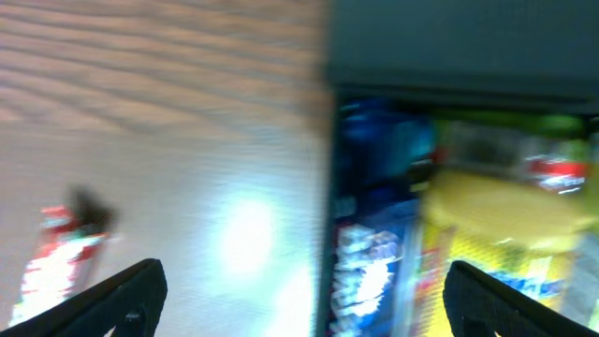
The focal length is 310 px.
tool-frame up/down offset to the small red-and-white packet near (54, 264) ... 7.3 centimetres down
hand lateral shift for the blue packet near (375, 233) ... 3.4 centimetres right
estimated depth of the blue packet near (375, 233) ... 13.6 centimetres
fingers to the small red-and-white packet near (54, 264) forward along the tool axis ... 8.1 centimetres
